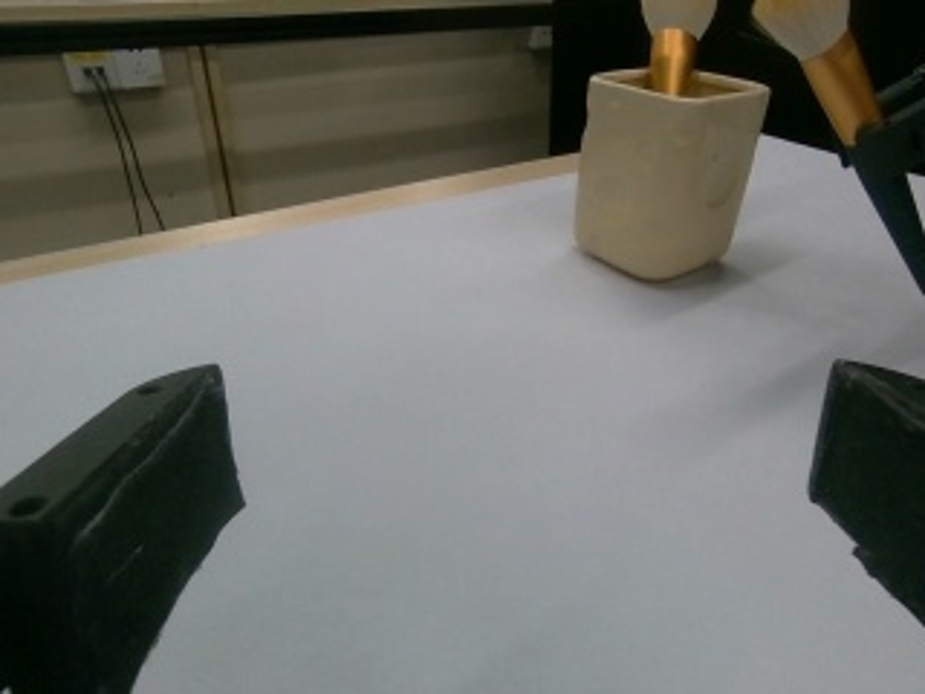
width (the cream square cup at column 666, row 157): 0.10 meters
3D dist the brush at column 674, row 39 to the cream square cup at column 666, row 157: 0.09 meters
the cream square cup at column 666, row 157 camera distance: 0.34 meters
lens-to-gold ferrule at column 836, row 70 distance: 0.25 meters
